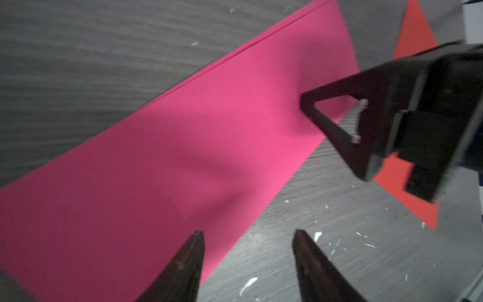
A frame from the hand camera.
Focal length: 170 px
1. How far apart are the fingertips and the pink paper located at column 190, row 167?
About 2.1 inches from the pink paper located at column 190, row 167.
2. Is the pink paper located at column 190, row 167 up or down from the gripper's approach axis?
In the gripper's frame, pointing straight at the pink paper located at column 190, row 167 requires the gripper to move up.
